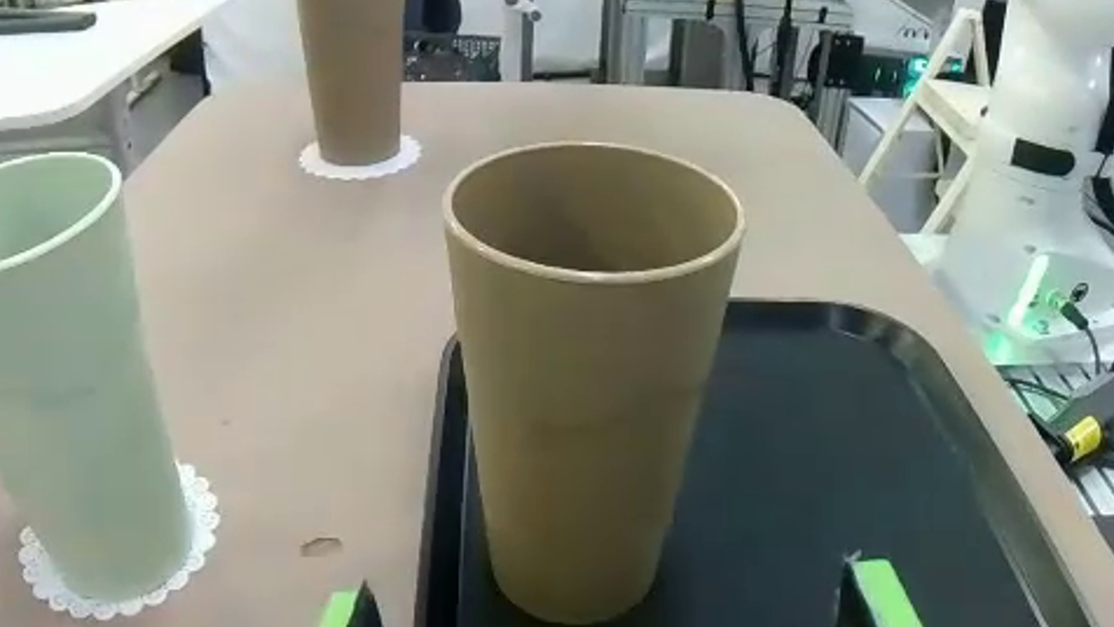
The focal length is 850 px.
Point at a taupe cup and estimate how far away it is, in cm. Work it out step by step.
Position in the image: (626, 216)
Opposite edges: (594, 143), (594, 621)
Size in the image = 621 - 143 = 478 px
Actual size ≈ 17.0 cm
Distance = focal length · actual size / size in the image = 850 · 17.0 / 478 = 30.2 cm
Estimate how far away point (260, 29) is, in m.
2.880
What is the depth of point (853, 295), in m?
0.514
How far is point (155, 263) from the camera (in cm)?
49.2
